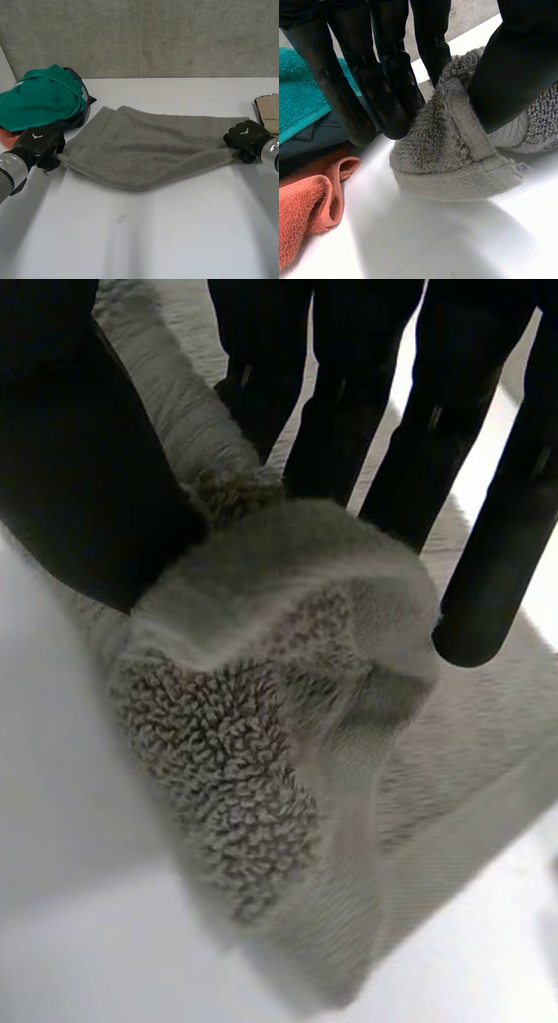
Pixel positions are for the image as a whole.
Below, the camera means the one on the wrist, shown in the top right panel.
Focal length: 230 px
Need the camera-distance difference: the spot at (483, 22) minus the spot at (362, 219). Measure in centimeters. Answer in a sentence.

Relative to the camera, the spot at (483, 22) is deeper than the spot at (362, 219) by 53.4 centimetres.

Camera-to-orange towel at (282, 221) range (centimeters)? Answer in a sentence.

The camera sees the orange towel at (282, 221) at a depth of 17.2 centimetres.

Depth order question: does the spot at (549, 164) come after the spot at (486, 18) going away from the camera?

no

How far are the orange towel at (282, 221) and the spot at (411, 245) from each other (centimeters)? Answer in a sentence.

A straight line from the orange towel at (282, 221) to the spot at (411, 245) would be 10.0 centimetres long.

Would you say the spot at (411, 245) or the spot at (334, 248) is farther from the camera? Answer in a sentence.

Given the spot at (411, 245) and the spot at (334, 248), the farther one from the lens is the spot at (334, 248).

